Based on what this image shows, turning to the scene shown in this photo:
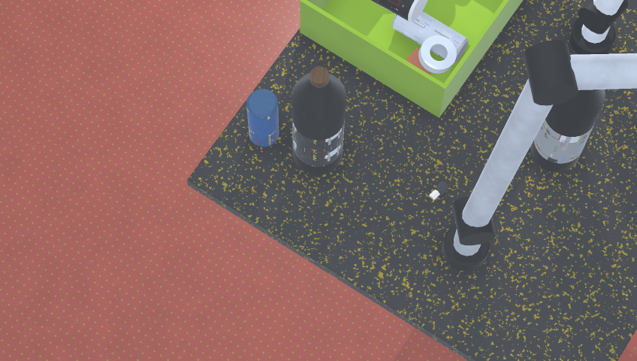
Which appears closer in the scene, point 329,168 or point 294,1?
point 329,168

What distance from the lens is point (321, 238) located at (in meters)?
2.585

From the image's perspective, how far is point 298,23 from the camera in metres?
3.587

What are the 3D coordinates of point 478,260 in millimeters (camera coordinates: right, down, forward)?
(270, 135, 2536)

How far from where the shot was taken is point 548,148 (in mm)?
2560

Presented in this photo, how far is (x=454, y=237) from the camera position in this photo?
8.291 feet

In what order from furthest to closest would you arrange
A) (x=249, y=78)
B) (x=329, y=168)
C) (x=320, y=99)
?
(x=249, y=78) > (x=329, y=168) > (x=320, y=99)

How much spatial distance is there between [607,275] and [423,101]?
1.446 feet

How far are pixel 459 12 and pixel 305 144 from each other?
439 mm

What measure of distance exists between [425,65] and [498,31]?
17.1 centimetres

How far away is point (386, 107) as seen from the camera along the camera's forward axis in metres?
2.678

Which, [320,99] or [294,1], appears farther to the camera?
[294,1]

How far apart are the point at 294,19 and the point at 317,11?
98.2cm

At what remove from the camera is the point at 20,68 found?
3535 mm

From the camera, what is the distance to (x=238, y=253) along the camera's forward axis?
3370 mm

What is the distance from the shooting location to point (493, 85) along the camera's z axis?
8.846 ft

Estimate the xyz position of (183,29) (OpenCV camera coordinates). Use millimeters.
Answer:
(-322, -359, 3578)

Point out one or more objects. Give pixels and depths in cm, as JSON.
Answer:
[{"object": "bottle", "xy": [318, 122], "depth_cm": 241.7}, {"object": "plug", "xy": [439, 190], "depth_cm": 260.4}]
